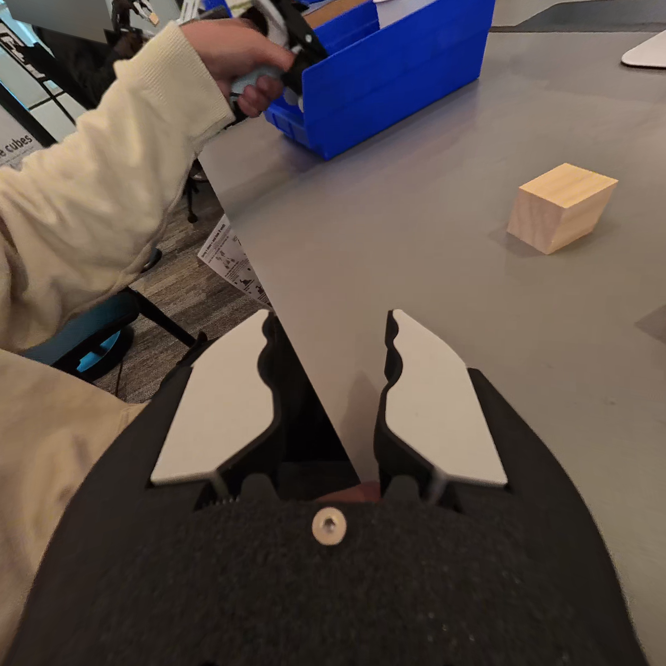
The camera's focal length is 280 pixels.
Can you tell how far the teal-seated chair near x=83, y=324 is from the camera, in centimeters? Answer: 39.0 centimeters, roughly.
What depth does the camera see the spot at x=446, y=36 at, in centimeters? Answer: Depth: 35.1 centimeters.
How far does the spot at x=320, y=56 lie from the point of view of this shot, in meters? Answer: Roughly 0.315 meters from the viewpoint.
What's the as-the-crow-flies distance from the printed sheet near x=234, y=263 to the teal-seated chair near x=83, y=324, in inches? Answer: roughly 17.4 inches
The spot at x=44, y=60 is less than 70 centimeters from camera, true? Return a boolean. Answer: false
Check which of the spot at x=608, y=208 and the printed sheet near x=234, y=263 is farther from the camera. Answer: The printed sheet near x=234, y=263 is farther.
